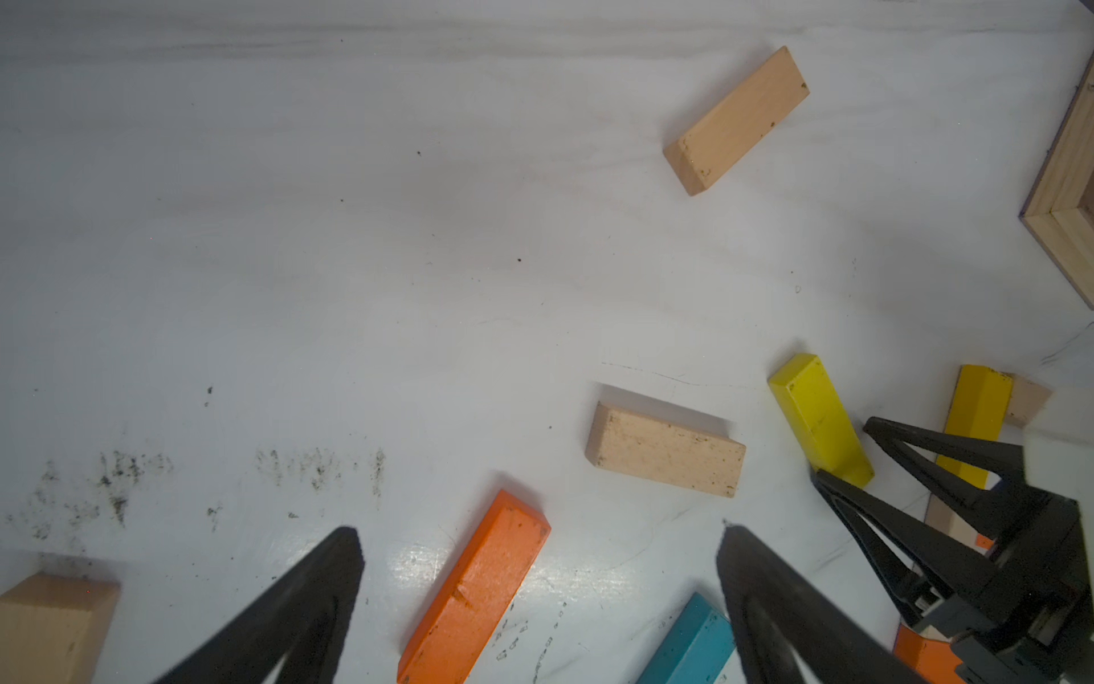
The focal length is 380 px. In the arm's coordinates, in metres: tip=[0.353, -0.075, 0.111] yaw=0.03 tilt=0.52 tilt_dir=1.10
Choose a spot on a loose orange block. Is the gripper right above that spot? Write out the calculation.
Loose orange block: pixel (474, 591)
Where the gripper would land: (489, 437)
Offset right in the image ~ -0.009 m
Offset up in the image ~ -0.065 m
Image right, in the arm's axes = (cos(yaw), sin(yaw)) = (cos(0.03), sin(0.03)) = (1.000, 0.030)
Image up, in the arm's axes = (-sin(yaw), cos(yaw)) = (-0.030, 1.000)
Move = offset right * image right + offset up * image up = -0.009 * (1.000, 0.030) + (-0.065) * (-0.030, 1.000) = (-0.007, -0.065) m
Target = tip + move = (0.353, -0.075) + (-0.007, -0.065) = (0.346, -0.140) m
Distance to move = sqrt((-0.007)**2 + (-0.065)**2) = 0.065 m
Lined up (within 0.02 m)? 0.065 >= 0.02, so no
